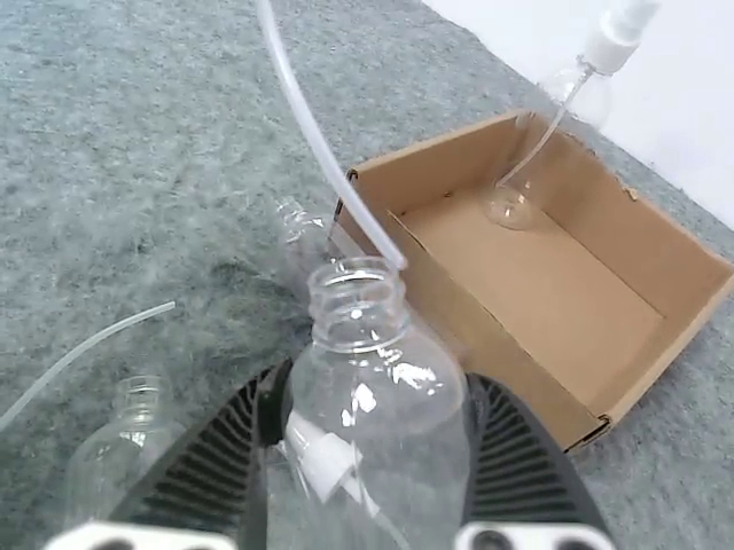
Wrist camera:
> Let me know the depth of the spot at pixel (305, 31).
48.2 cm.
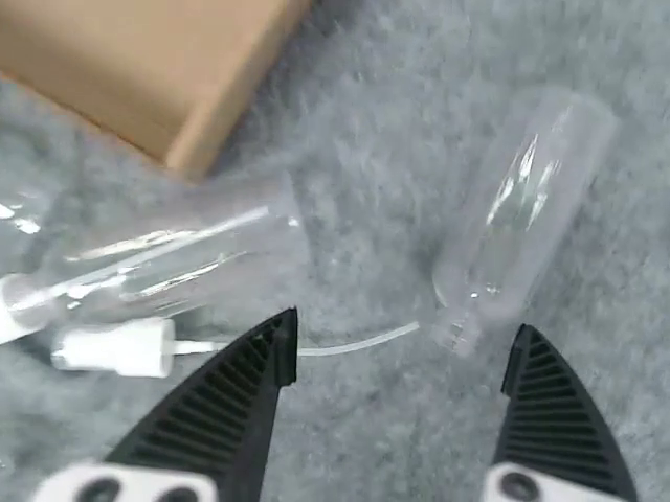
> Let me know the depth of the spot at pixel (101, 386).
20.0 cm.
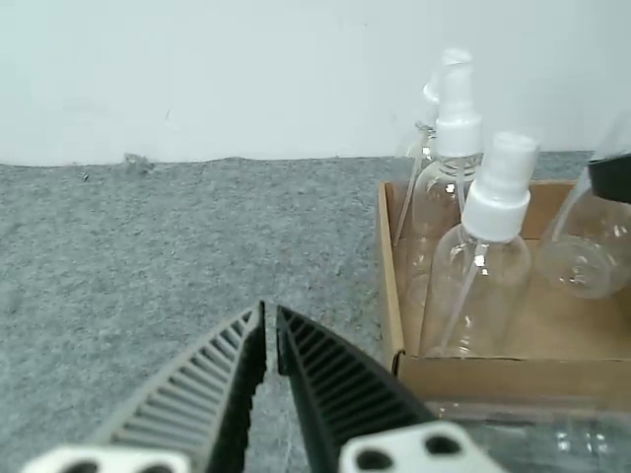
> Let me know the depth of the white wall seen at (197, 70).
51.0 cm.
